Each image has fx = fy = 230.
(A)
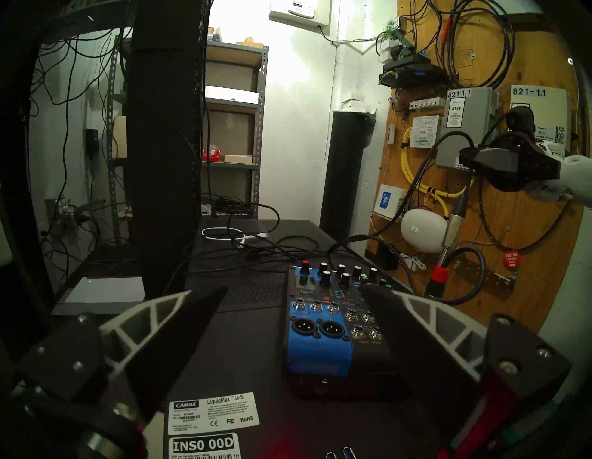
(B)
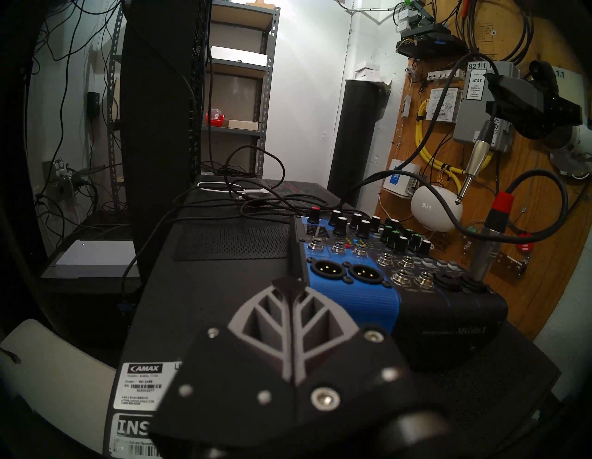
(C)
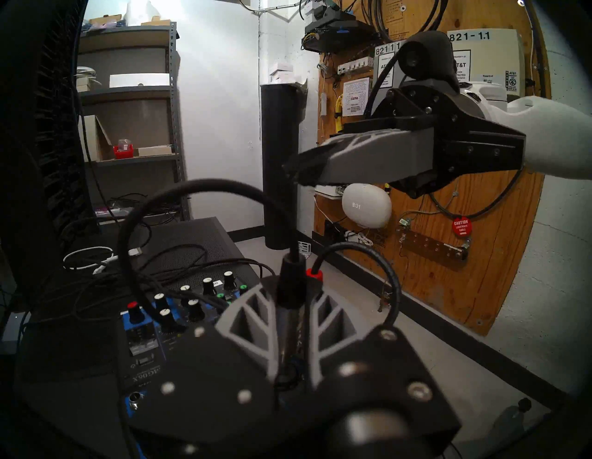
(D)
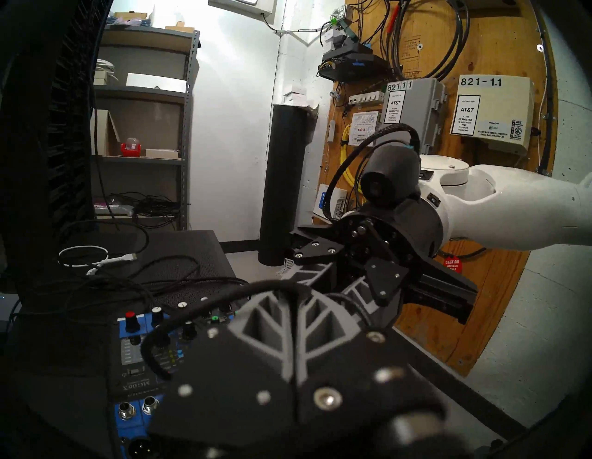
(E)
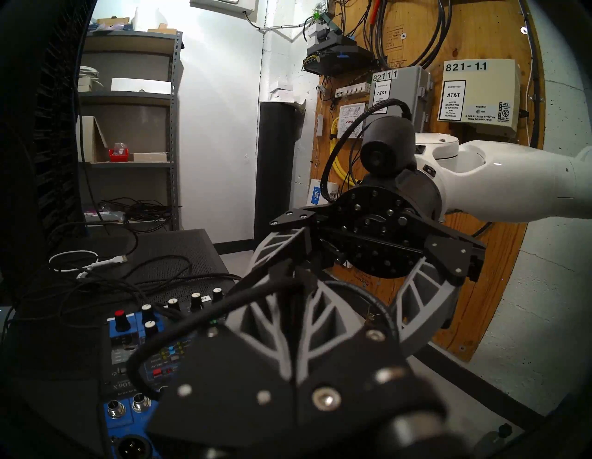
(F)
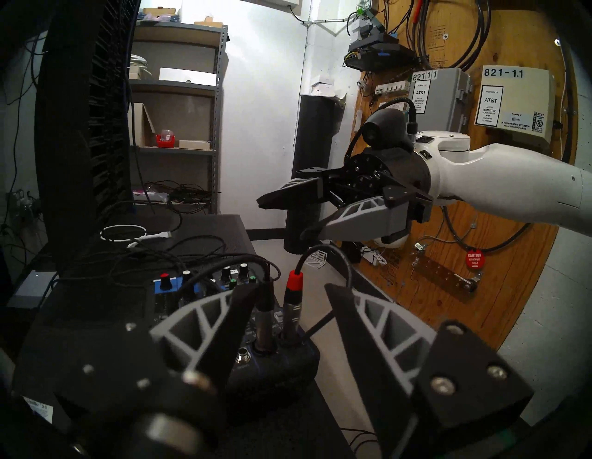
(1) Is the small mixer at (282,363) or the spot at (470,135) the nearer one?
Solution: Pretty sure it's the small mixer at (282,363).
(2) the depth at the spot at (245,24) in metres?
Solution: Somewhere near 1.38 m.
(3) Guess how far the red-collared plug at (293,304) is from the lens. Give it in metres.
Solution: Maybe 0.18 m.
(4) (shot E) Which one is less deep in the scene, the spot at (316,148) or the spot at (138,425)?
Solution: Looks like the spot at (138,425).
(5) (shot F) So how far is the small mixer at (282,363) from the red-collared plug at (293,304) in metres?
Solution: Roughly 0.05 m.
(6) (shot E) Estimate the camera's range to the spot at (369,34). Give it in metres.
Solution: 0.99 m from the camera.
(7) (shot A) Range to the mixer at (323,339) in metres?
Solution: Close to 0.18 m.
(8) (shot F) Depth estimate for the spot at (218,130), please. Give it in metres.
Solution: 1.35 m.
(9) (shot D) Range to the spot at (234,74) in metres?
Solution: 1.51 m.
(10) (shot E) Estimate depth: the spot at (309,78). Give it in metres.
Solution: Somewhere near 1.48 m.
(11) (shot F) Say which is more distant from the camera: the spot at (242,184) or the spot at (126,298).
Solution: The spot at (242,184) is farther.
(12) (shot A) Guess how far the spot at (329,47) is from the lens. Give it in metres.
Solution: Estimated at 1.68 m.
